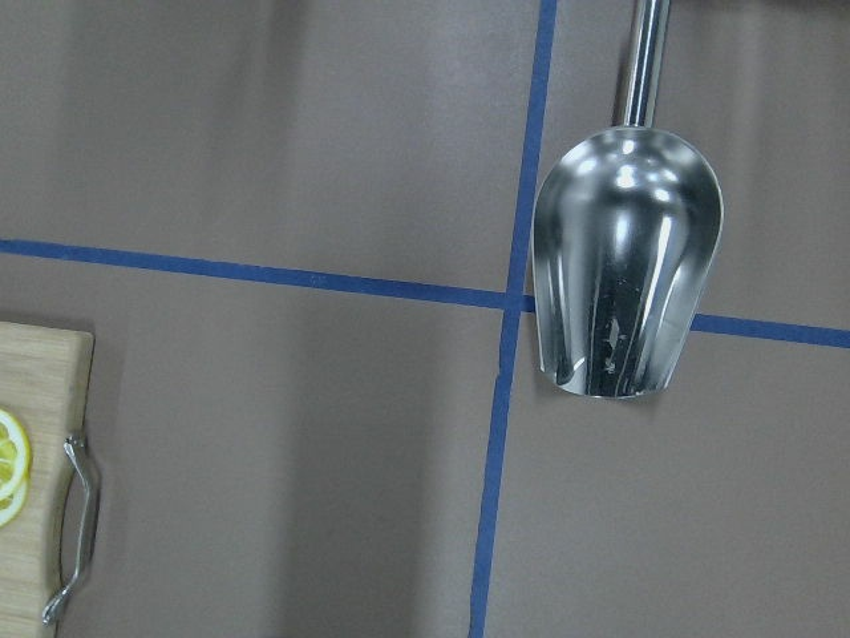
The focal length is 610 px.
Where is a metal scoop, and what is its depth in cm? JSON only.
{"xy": [630, 205], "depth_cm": 32.4}
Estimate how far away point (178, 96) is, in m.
0.394
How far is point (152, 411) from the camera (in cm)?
38.7
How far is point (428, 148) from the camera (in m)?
0.377
